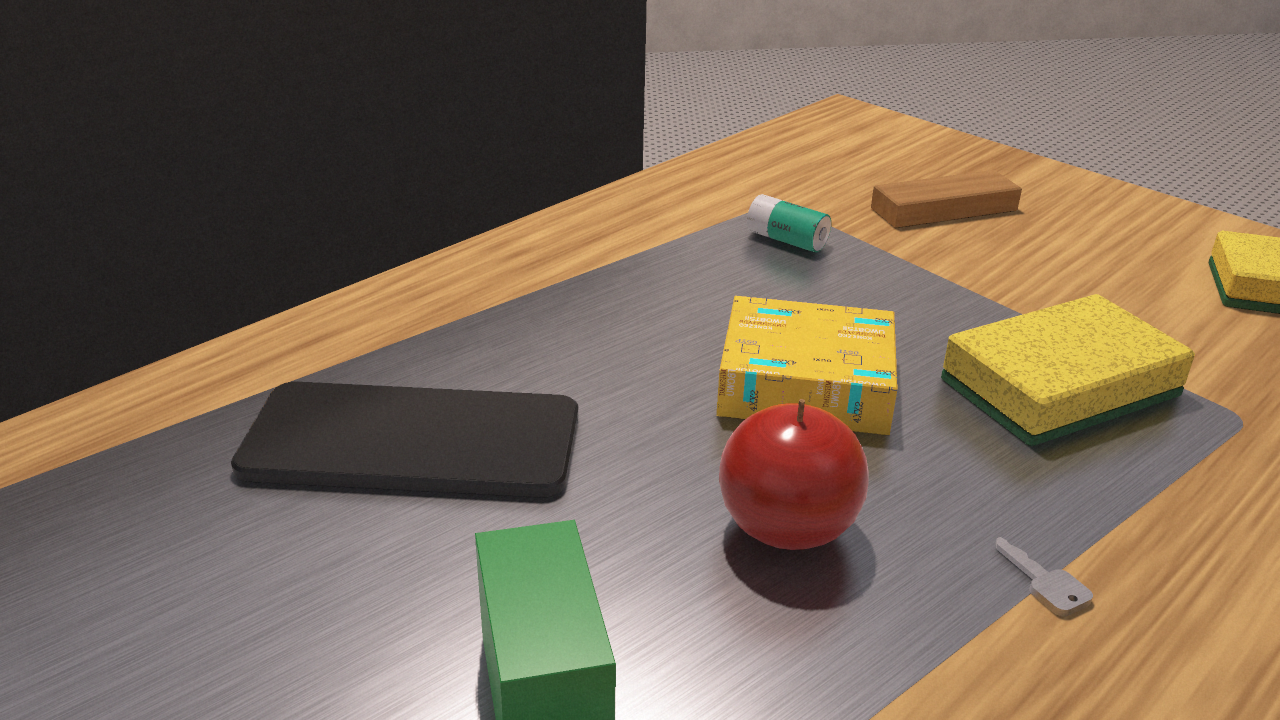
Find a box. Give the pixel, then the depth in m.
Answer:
(810, 361), 0.585 m

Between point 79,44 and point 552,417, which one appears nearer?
point 552,417

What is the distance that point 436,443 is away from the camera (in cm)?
55.5

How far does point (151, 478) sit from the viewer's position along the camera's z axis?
54.0 centimetres

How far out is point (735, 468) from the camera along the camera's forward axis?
486 mm

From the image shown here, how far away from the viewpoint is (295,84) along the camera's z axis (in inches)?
35.45

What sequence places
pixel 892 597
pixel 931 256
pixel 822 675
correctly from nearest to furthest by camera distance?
pixel 822 675 < pixel 892 597 < pixel 931 256

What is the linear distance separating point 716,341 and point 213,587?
0.30 m

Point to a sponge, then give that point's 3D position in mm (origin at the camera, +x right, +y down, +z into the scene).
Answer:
[1065,368], at (218, 4, 586)

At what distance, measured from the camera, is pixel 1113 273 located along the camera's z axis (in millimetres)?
737

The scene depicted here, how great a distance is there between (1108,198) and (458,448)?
0.54 meters

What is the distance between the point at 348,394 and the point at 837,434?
25.6 cm

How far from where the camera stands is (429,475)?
0.53 metres

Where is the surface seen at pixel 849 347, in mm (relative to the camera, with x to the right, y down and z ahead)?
(109, -7, 597)

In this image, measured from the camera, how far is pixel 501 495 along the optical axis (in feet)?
1.75

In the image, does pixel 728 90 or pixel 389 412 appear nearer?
pixel 389 412

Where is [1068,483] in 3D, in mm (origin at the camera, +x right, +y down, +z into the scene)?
(206, 59, 552)

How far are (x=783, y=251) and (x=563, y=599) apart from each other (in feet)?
1.32

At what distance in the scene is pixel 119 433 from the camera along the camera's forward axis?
570mm
